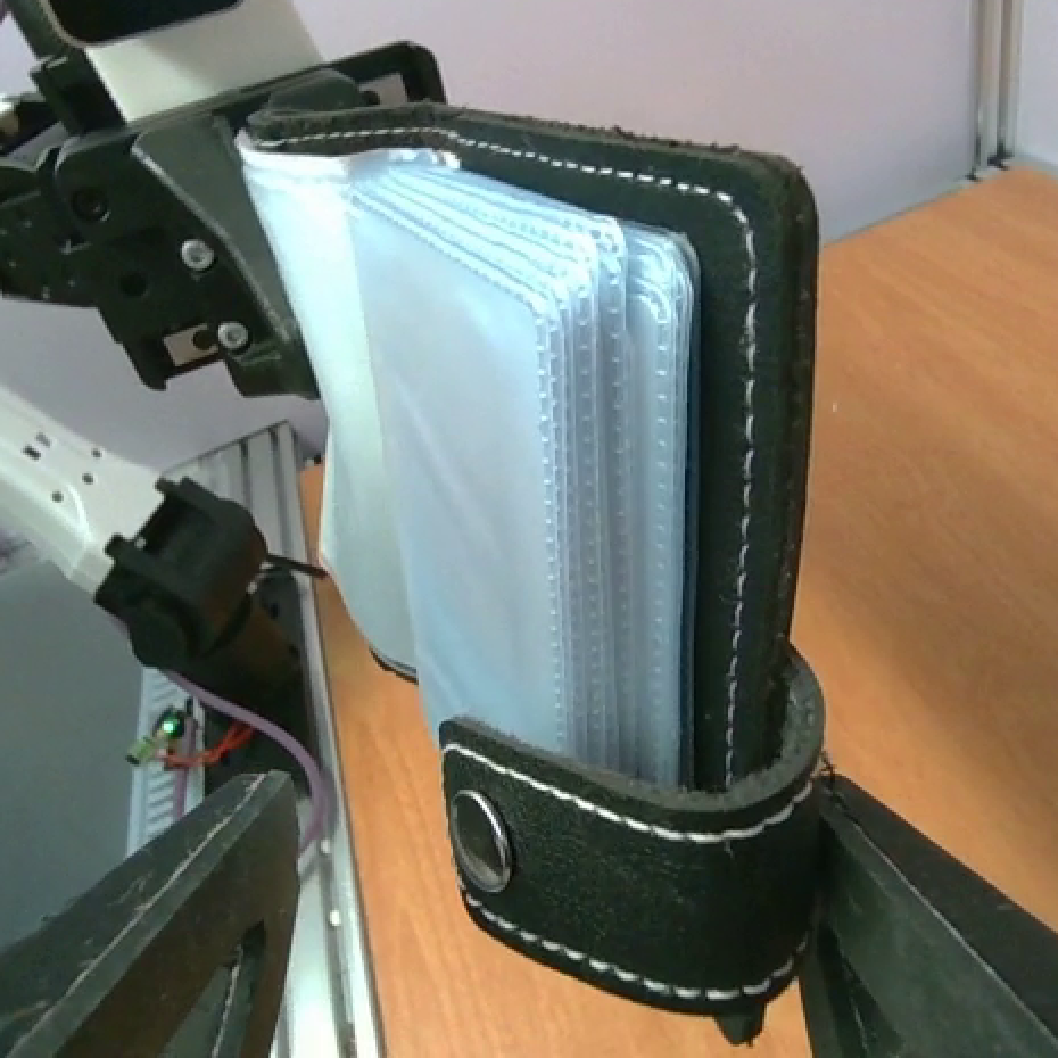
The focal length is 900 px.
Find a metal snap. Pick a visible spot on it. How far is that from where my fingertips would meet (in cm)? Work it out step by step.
Where the fingertips would meet: pixel (540, 822), depth ≈ 9.5 cm
Metal snap: pixel (478, 831), depth ≈ 8.8 cm
Ahead = object depth - fingertip depth = 8.8 - 9.5 = -0.7 cm
Right of the fingertips ≈ -0.6 cm
Down from the fingertips ≈ -0.2 cm
Straight-line distance = √(ahead² + right² + down²) = √((-0.7)² + (-0.6)² + (-0.2)²) = 0.9 cm
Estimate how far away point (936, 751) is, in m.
0.427
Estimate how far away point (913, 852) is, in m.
0.071
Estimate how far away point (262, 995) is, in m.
0.084
